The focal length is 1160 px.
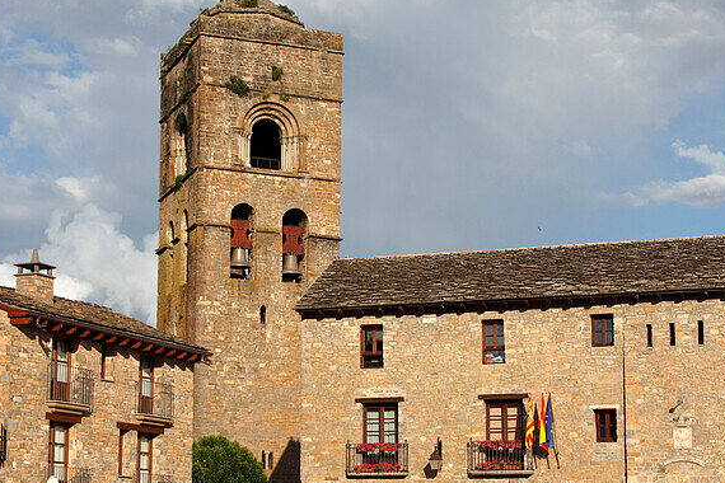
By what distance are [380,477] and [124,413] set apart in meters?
8.37

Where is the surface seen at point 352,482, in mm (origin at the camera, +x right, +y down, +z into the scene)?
(-303, 7646, 36454)

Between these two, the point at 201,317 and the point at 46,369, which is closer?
the point at 46,369

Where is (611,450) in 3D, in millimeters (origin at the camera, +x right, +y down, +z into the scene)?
(7492, 6301, 34662)

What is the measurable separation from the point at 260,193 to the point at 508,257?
15.3 m

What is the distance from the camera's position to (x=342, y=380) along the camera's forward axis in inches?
1468

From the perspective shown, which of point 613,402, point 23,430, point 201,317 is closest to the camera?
point 23,430

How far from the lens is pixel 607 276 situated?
36.4 m

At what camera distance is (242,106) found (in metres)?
51.9

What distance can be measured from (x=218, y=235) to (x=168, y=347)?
602 inches

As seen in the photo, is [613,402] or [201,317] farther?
[201,317]

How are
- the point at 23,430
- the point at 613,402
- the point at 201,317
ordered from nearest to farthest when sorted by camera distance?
the point at 23,430
the point at 613,402
the point at 201,317

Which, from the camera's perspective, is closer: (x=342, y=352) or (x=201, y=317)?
(x=342, y=352)

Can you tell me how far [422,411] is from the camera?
3642 centimetres

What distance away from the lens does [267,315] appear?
4990cm

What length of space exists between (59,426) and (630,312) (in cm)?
1714

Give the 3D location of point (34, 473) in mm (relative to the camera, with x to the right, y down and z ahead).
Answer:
(-8489, 6013, 29780)

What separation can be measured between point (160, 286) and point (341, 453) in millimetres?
19788

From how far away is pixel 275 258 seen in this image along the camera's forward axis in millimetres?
50746

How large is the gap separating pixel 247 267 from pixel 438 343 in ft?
49.7

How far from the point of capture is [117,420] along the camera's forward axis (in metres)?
33.0

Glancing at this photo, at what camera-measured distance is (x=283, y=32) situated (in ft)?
176

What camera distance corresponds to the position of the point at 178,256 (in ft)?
172
